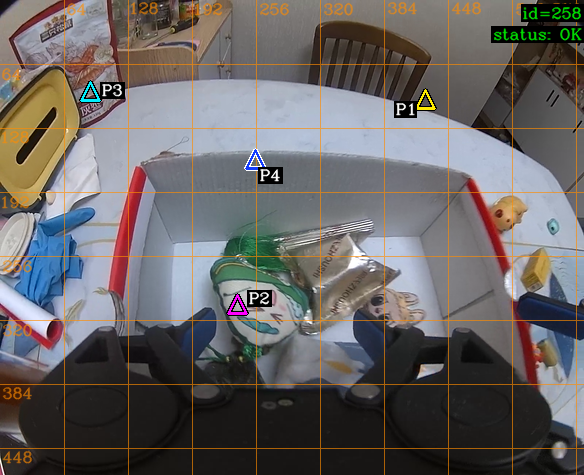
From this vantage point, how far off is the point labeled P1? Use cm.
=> 101.9 centimeters
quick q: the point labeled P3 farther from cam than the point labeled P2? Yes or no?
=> yes
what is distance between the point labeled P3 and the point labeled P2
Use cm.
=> 40.4 centimeters
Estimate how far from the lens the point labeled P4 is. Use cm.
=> 17.7 centimeters
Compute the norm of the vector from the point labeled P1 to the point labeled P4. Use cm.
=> 125.9 centimeters
